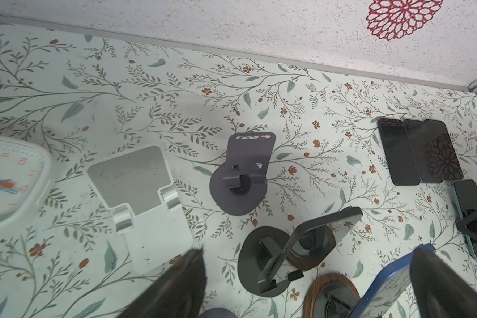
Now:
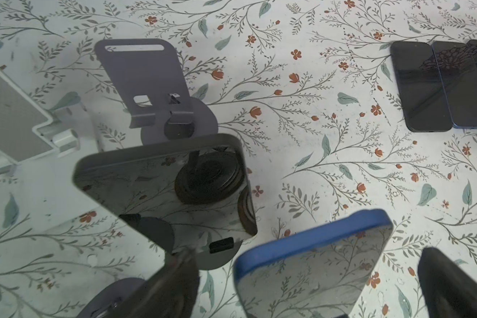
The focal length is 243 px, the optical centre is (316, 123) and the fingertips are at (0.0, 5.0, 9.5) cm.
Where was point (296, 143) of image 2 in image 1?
[322, 194]
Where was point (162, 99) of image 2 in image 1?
[249, 166]
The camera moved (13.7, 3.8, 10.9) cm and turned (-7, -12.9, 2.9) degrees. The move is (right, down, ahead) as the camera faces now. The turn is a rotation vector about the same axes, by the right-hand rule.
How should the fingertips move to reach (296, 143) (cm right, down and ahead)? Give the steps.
Same point in image 1: (322, 194)
Lens distortion: small
With the camera's turn undone = (322, 194) rotated by (7, 12.9, -2.9) degrees = (380, 163)
Parallax in x = 380 - 296 = 84 px
Pixels from centre = 380 - 316 = 64 px
Depth = (focal length * move right - pixels from centre * move ahead) / parallax = (243 * 13.7 - 64 * 10.9) / 84 = (3329.1 - 697.6) / 84 = 2631.5 / 84 = 31.3 cm
Right of the camera ~ -2.6 cm
Down from the camera ~ 2.4 cm
Offset = (right, down, depth) - fingertips = (-2.6, 2.4, 31.3) - (0.0, 5.0, 9.5) = (-2.6, -2.6, 21.8) cm
If I closed now, would that point be between the fingertips? no
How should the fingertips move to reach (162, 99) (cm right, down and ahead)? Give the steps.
Same point in image 1: (249, 166)
Lens distortion: small
With the camera's turn undone = (249, 166) rotated by (7, 12.9, -2.9) degrees = (307, 137)
Parallax in x = 307 - 162 = 145 px
Pixels from centre = 307 - 316 = -9 px
Depth = (focal length * move right - pixels from centre * move ahead) / parallax = (243 * 13.7 - (-9) * 10.9) / 145 = (3329.1 - (-98.1)) / 145 = 3427.2 / 145 = 23.6 cm
Right of the camera ~ -14.8 cm
Down from the camera ~ -2.2 cm
Offset = (right, down, depth) - fingertips = (-14.8, -2.2, 23.6) - (0.0, 5.0, 9.5) = (-14.8, -7.2, 14.1) cm
If I closed now, would that point be between the fingertips? no
